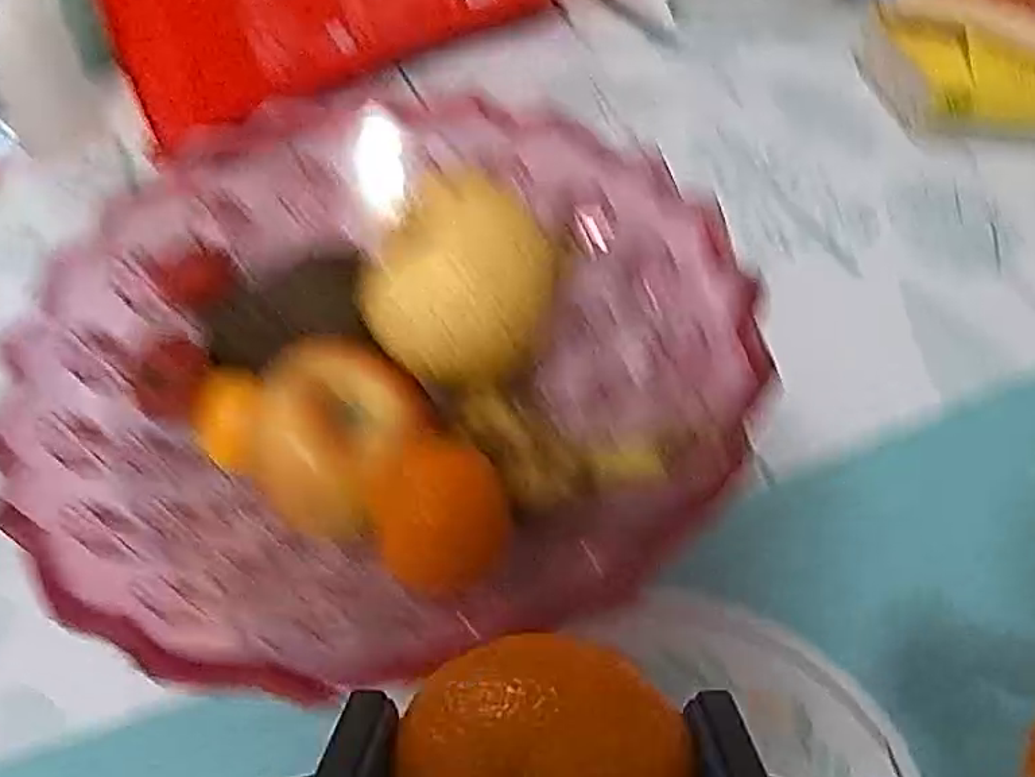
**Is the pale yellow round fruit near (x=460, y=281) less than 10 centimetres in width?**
yes

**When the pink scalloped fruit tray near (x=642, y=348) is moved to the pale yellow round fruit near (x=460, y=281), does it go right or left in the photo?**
left

